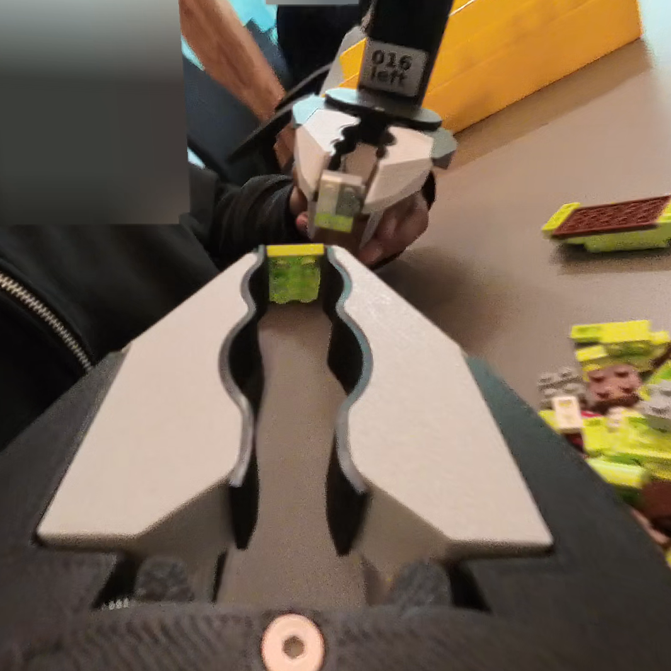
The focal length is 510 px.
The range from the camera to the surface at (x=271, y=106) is 182.8cm.
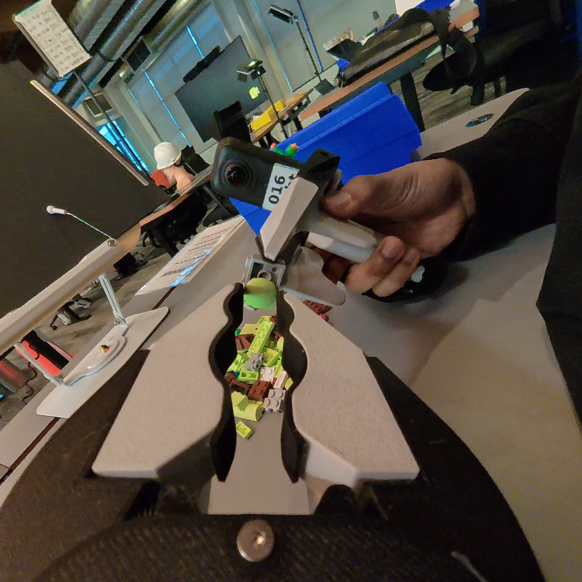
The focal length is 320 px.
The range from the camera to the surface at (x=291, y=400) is 7.8cm.
